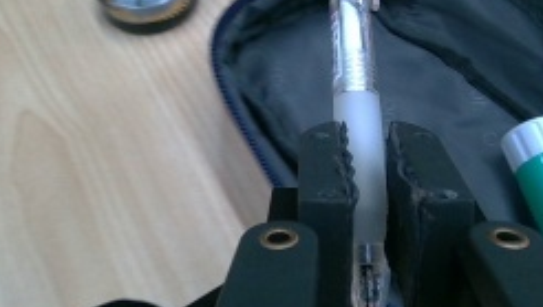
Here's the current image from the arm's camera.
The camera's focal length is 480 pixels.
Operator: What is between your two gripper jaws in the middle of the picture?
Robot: A pen with a pale grip
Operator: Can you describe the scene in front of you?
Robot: I'm looking down at a light wood-grain surface with a dark, open fabric case lying on it. My black gripper jaws are around a pen with a clear barrel and a pale grip, over the case. A round metallic object sits at the top left, and a green and white cylindrical item is at the right edge.
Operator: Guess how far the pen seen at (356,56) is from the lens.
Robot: 11.9 centimeters
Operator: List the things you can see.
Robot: Pen, dark fabric case, green and white cylinder, round metallic object, wooden surface, gripper jaws
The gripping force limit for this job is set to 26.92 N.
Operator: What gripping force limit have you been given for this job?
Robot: My gripping force limit for this job is 26.92 N.
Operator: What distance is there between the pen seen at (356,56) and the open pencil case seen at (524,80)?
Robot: 11.4 centimeters
